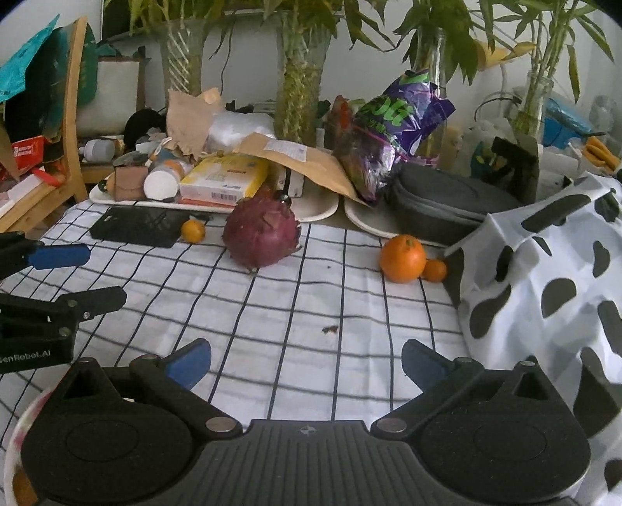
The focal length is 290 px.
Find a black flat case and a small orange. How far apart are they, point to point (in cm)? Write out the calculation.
Black flat case: at (136, 226), depth ≈ 34.4 cm
Small orange: at (434, 270), depth ≈ 31.6 cm
Offset across the image ≈ 38.4 cm
Depth offset = 34.4 − 31.6 = 2.8 cm
Total distance = √(offset across the image² + depth offset²) = √(38.4² + 2.8²) = 38.5 cm
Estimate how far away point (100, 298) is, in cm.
15.2
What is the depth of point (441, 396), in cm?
6.6
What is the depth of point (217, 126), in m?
0.447
